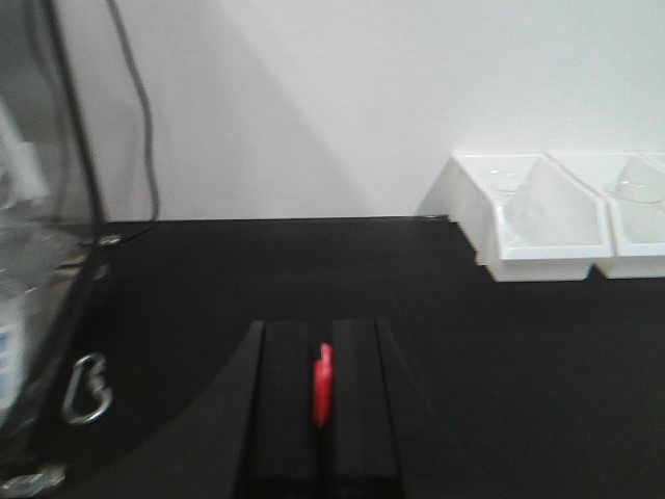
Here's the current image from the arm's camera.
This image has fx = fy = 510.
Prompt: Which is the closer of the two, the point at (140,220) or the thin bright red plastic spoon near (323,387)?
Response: In the depth comparison of the point at (140,220) and the thin bright red plastic spoon near (323,387), the closer one is the thin bright red plastic spoon near (323,387).

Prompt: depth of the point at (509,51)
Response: The camera is separated from the point at (509,51) by 0.773 m.

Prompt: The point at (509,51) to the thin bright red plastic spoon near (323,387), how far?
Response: The direct distance between the point at (509,51) and the thin bright red plastic spoon near (323,387) works out to 0.793 m.

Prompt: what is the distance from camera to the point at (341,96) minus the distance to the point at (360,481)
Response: The distance from the camera to the point at (341,96) exceeds that to the point at (360,481) by 0.716 m.

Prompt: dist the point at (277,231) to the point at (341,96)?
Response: The point at (341,96) lies at a distance from the point at (277,231) of about 0.237 m.

